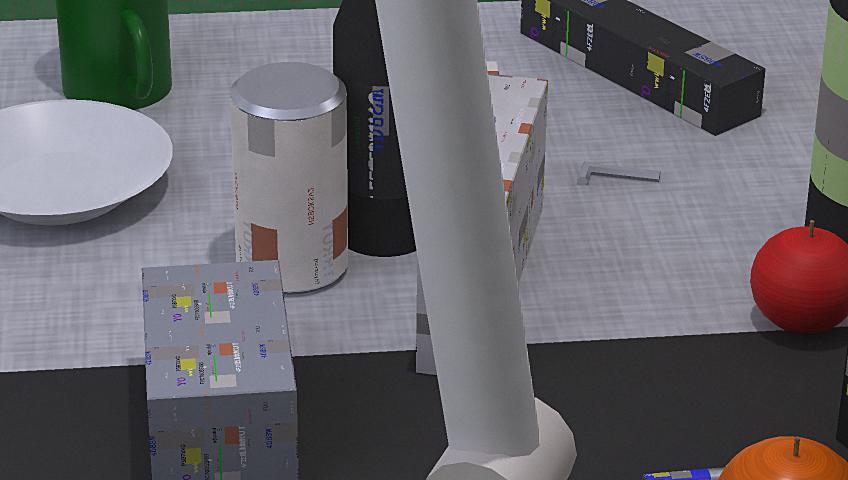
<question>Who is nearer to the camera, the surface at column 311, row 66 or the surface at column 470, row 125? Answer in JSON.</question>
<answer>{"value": "surface at column 470, row 125"}</answer>
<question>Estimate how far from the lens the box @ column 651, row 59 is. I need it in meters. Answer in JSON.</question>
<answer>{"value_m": 1.56}</answer>
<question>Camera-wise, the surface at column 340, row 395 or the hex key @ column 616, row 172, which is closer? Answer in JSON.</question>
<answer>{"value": "surface at column 340, row 395"}</answer>
